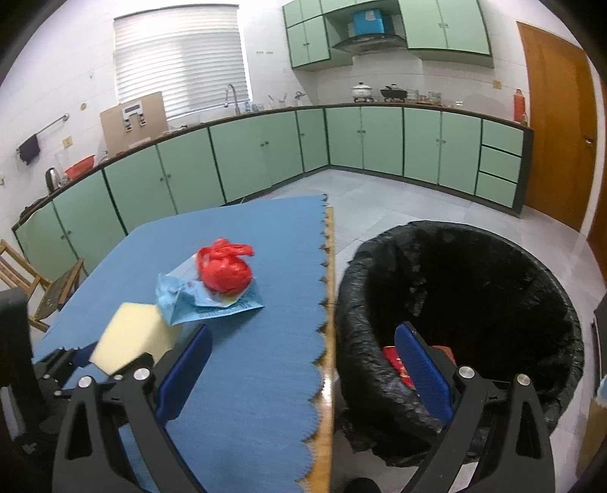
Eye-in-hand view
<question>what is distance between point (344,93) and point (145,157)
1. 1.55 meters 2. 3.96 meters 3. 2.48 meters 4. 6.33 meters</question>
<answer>3.</answer>
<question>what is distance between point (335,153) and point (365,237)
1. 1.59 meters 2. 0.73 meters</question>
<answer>1.</answer>
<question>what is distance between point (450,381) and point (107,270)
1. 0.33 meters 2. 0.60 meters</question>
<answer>2.</answer>
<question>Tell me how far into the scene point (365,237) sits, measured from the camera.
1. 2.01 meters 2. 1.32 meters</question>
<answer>2.</answer>
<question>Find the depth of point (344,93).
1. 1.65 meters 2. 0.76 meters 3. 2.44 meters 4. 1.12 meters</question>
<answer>3.</answer>
